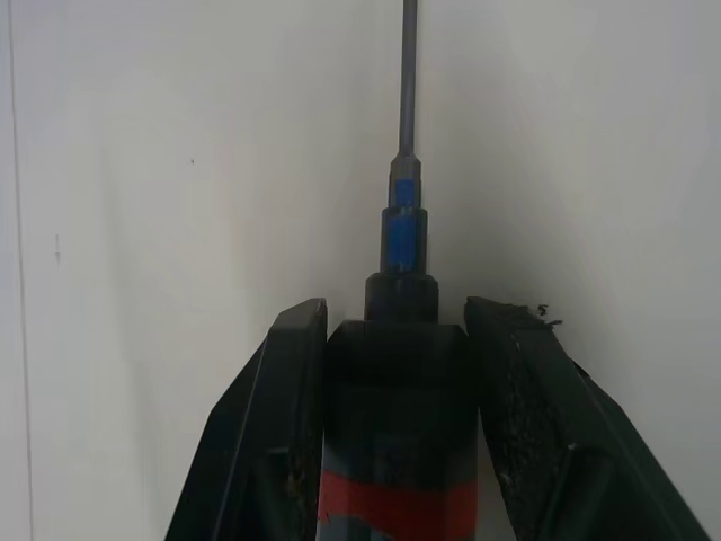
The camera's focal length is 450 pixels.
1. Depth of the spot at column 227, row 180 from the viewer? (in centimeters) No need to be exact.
About 13 cm from the camera.
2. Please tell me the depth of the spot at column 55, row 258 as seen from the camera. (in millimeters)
Roughly 164 mm.
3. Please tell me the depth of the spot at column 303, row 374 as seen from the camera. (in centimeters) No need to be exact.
Estimated at 7 cm.
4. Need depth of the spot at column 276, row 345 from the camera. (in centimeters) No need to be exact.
Roughly 7 cm from the viewpoint.
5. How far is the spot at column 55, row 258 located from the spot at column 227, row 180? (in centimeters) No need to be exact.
9 cm or so.
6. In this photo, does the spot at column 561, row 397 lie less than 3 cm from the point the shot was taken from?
no
